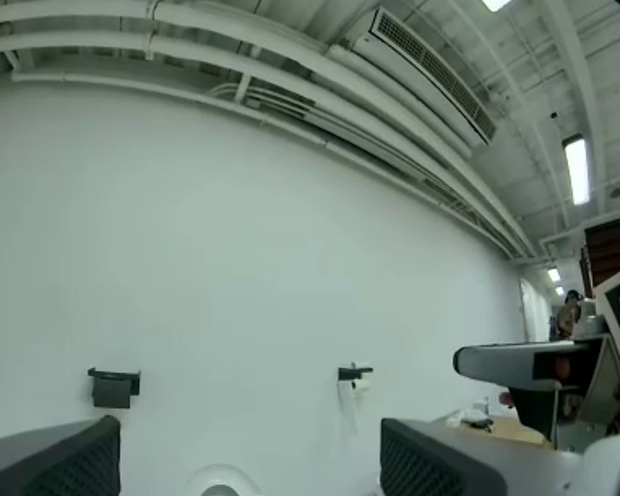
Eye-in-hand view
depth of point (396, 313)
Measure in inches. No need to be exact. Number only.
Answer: 62
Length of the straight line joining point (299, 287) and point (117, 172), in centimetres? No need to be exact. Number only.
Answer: 102
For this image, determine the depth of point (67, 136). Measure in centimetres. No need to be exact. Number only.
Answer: 81
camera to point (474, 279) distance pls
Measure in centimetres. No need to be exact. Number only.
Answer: 262
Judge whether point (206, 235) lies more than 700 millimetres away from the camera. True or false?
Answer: true
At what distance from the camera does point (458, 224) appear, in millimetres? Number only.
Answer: 2781
